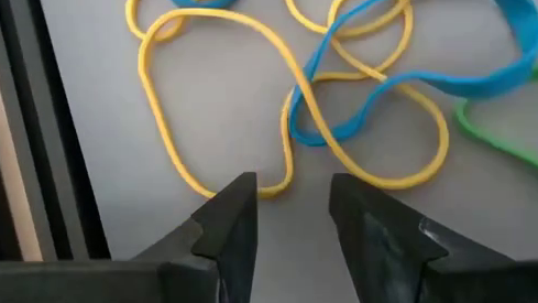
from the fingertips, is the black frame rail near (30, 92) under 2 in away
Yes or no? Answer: no
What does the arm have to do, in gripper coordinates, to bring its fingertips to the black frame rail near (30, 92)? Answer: 3.4 in left, 1.1 in up and 0.6 in forward
